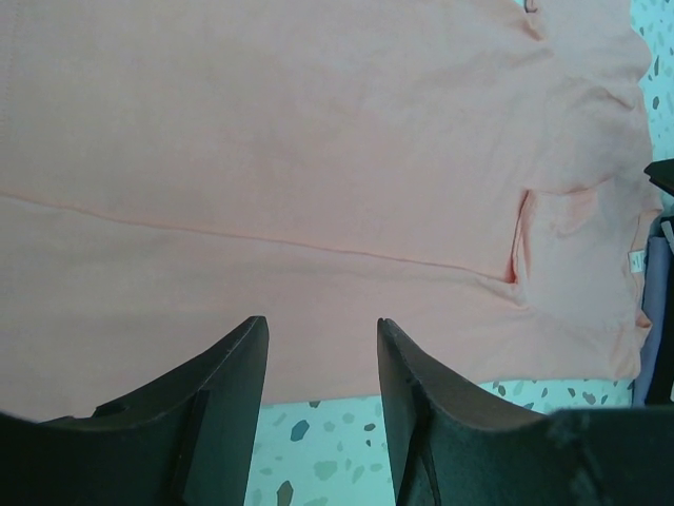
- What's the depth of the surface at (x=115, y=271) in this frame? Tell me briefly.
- Roughly 224 millimeters.
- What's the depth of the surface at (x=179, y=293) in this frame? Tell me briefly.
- Roughly 242 millimeters.
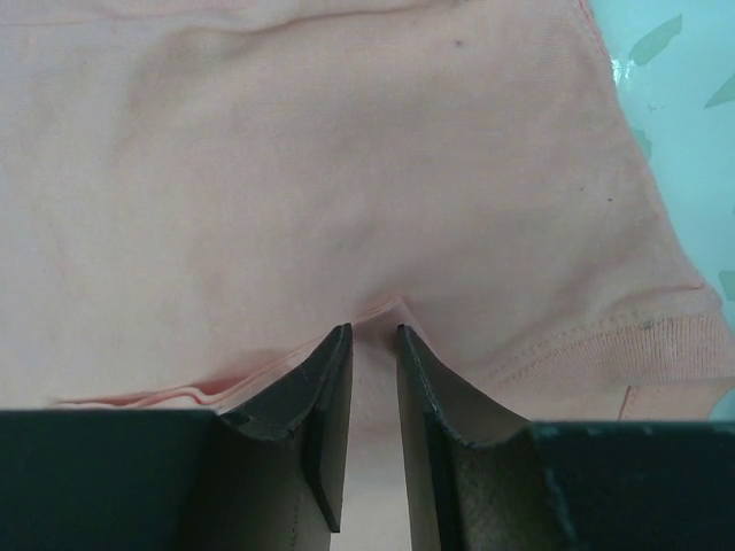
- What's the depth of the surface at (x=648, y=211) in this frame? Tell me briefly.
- Roughly 134 millimeters.
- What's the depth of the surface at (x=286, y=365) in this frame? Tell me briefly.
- Roughly 167 millimeters.
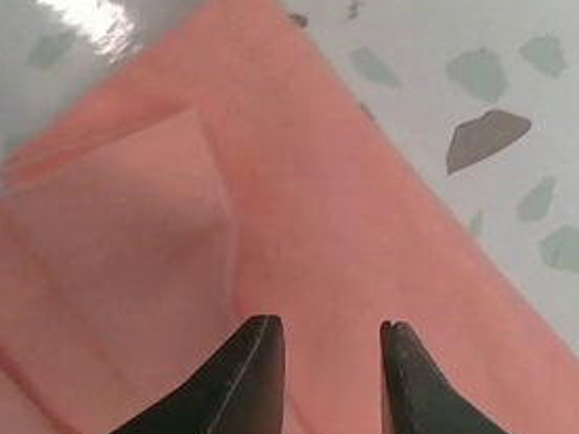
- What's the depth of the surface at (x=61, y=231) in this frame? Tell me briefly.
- Roughly 199 millimeters.
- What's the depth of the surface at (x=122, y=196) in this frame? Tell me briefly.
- Roughly 201 millimeters.
